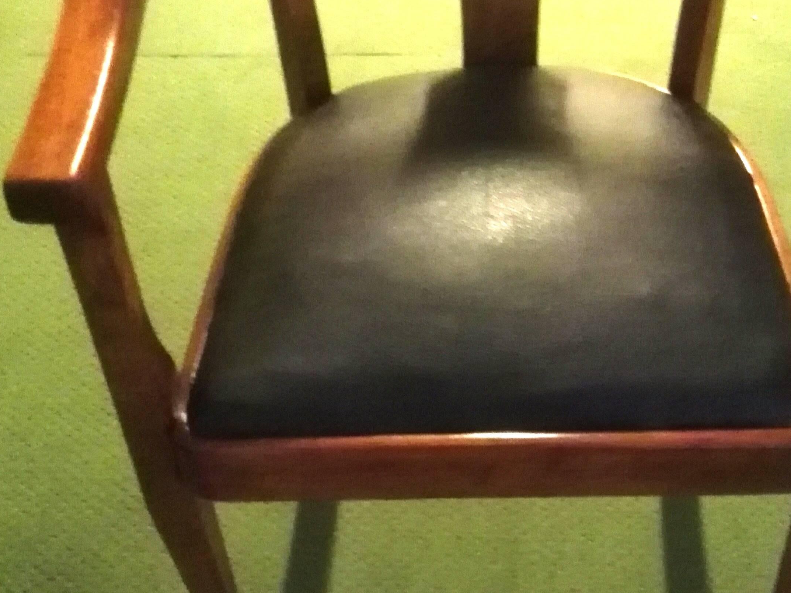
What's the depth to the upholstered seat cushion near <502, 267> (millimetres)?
Estimated at 1472 mm.
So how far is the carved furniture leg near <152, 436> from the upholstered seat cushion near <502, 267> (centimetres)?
They're about 28.3 cm apart.
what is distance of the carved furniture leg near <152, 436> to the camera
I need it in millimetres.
Approximately 1404 mm.
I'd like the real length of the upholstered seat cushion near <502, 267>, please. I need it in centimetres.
It comes to about 41.3 cm.
